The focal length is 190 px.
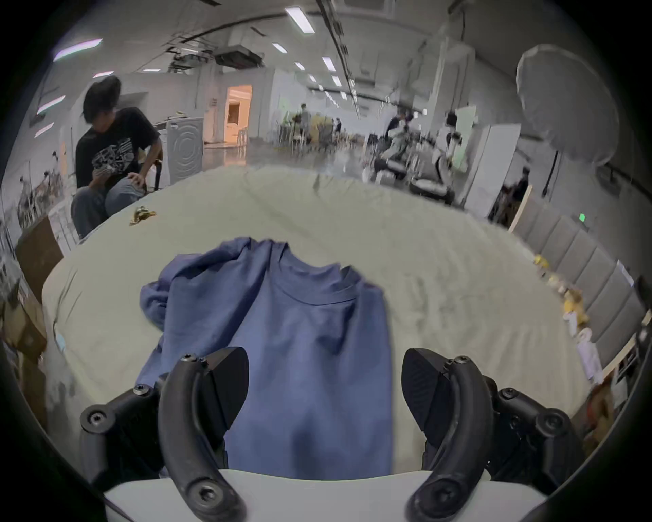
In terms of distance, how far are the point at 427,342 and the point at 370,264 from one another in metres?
0.181

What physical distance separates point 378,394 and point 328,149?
667.0cm

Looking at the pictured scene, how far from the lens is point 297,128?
15.979 ft

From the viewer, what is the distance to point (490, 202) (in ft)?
6.877

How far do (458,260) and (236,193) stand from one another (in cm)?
72.0

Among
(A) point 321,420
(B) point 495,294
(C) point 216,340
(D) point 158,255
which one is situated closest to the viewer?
(A) point 321,420

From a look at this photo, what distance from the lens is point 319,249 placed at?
38.5 centimetres

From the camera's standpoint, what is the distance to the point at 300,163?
3.772 metres

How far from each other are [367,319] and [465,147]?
13.981ft

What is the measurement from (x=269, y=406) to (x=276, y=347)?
67mm

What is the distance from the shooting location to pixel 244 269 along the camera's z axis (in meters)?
0.276

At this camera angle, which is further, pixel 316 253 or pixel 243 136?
pixel 243 136

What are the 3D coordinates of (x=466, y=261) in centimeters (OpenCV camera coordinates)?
(40.1, -0.2, 46.1)

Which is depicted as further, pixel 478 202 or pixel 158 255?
pixel 478 202

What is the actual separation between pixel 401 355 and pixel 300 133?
6199 millimetres

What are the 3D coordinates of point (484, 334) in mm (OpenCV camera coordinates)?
(294, 134, 263)

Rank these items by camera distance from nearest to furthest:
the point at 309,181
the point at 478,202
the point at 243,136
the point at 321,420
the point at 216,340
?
the point at 321,420 → the point at 216,340 → the point at 309,181 → the point at 478,202 → the point at 243,136

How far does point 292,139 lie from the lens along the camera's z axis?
16.248ft

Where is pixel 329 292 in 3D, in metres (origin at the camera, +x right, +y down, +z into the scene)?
(0.004, 0.043, 0.275)

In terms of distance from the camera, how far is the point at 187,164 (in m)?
1.780

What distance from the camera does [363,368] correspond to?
0.200 meters

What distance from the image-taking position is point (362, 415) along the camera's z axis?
156 mm

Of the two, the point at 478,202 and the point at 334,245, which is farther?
the point at 478,202
